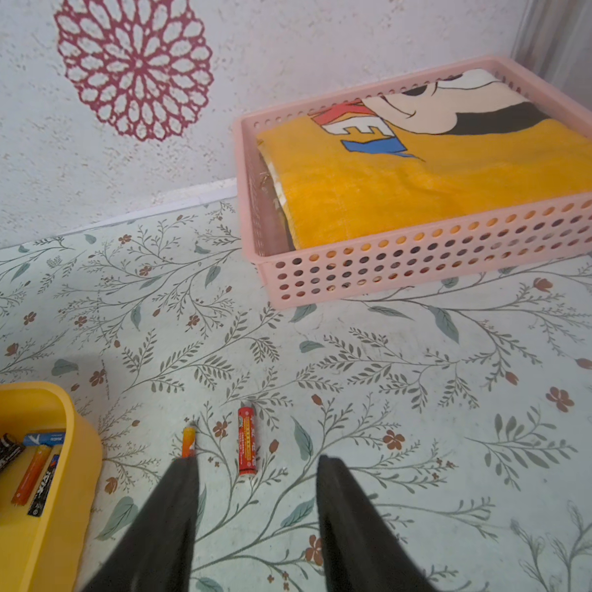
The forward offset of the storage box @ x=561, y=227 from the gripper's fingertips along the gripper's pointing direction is 8.5 inches.
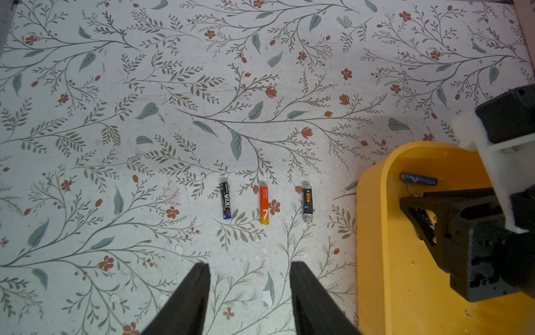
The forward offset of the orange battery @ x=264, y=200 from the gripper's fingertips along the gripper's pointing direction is 4.9 inches.
